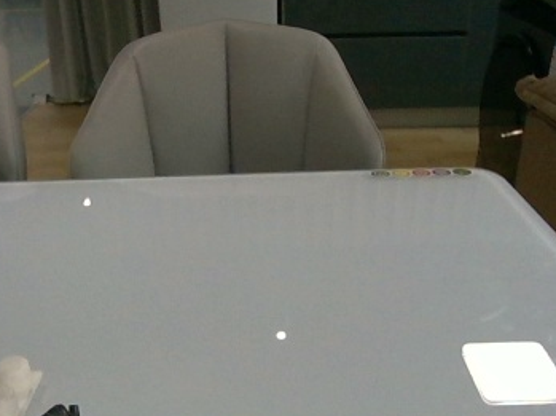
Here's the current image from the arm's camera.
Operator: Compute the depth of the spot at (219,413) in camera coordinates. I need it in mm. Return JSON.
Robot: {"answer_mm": 472}
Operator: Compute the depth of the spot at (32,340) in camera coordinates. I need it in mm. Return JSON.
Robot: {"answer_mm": 557}
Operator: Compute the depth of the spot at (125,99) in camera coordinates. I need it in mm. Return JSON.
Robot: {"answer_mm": 998}
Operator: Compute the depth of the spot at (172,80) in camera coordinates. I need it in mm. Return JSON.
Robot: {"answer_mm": 1024}
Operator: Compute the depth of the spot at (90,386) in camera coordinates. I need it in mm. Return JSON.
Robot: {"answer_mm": 500}
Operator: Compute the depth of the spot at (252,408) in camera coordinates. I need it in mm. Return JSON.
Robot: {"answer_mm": 478}
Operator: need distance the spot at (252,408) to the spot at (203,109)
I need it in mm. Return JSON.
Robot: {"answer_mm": 641}
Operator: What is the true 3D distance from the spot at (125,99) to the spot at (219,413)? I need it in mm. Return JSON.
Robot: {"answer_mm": 647}
